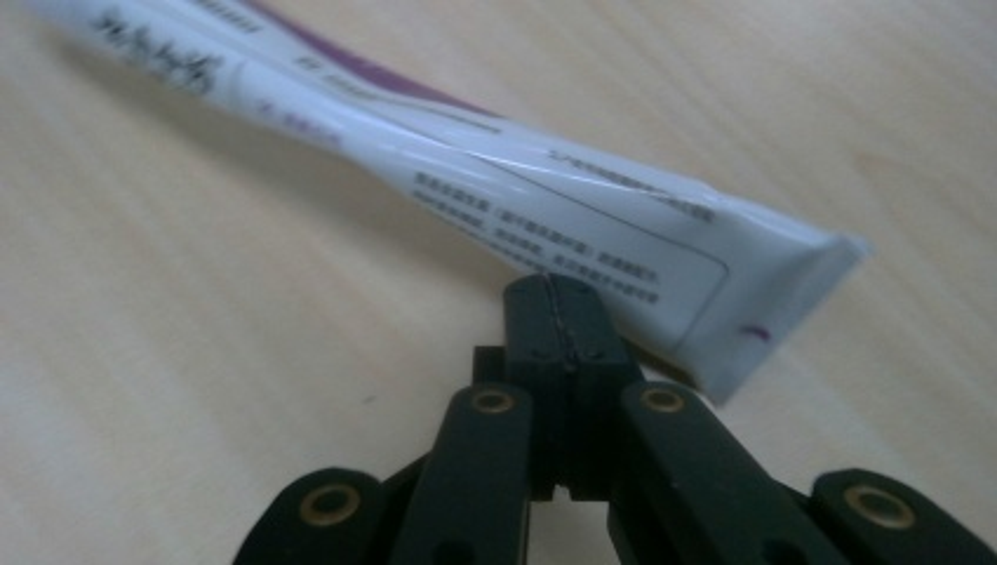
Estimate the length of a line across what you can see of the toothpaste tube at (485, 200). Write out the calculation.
Real span ~ 17.9 cm
Edges: (89, 45), (797, 323)
Span in the image = sqrt((797 - 89)**2 + (323 - 45)**2) = 761 px
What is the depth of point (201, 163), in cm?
13.7
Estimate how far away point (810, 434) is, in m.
0.123
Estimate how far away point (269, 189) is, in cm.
13.5
